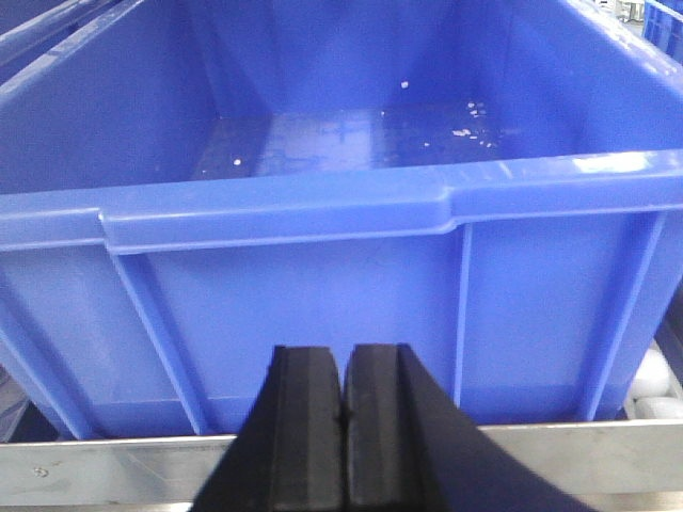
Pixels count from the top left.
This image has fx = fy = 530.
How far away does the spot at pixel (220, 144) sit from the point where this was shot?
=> 59.5 centimeters
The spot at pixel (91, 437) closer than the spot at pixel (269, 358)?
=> No
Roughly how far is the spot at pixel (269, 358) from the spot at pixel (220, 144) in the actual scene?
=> 39.4 centimeters
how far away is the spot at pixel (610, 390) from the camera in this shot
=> 26.4 centimeters
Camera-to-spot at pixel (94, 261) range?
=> 21.5 centimeters
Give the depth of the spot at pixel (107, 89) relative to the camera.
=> 39.2 centimeters
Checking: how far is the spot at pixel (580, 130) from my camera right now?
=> 32.1 centimeters
